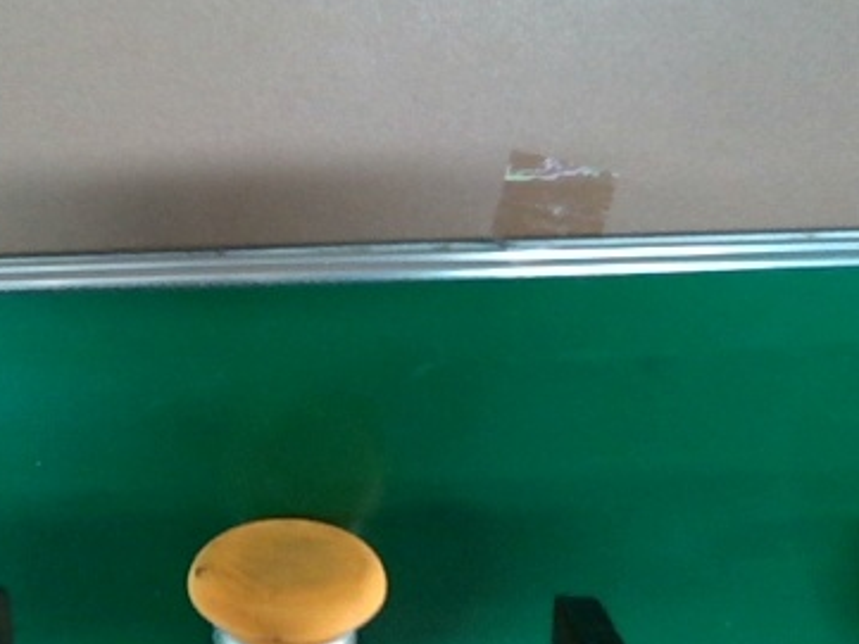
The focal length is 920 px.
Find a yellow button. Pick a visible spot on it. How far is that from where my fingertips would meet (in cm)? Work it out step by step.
Where the fingertips would meet: at (290, 619), depth ~ 16.4 cm
Yellow button: at (284, 583), depth ~ 17.9 cm
Forward = object depth - fingertip depth = 17.9 - 16.4 = 1.5 cm
Right of the fingertips ~ -0.2 cm
Down from the fingertips ~ -0.1 cm
Total distance = sqrt(forward**2 + right**2 + down**2) = sqrt(1.5**2 + (-0.2)**2 + (-0.1)**2) = 1.5 cm
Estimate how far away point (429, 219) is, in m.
0.248
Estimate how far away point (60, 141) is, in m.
0.245
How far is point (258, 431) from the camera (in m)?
0.188
